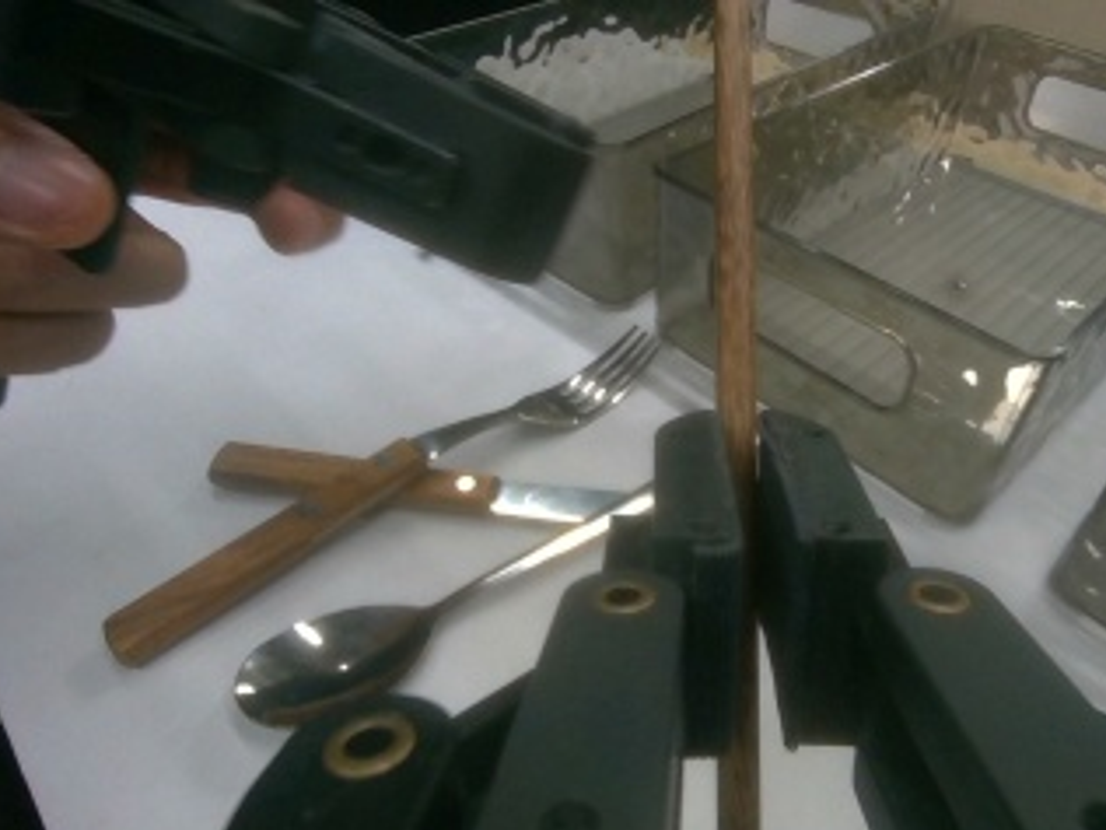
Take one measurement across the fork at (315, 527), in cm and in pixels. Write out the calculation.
Physical size ≈ 20.6 cm
Edges: (106, 642), (656, 342)
Apparent size = √((656 − 106)² + (642 − 342)²) = 626 px
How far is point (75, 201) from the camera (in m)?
0.11
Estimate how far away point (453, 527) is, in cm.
25.0
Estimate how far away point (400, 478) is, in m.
0.24
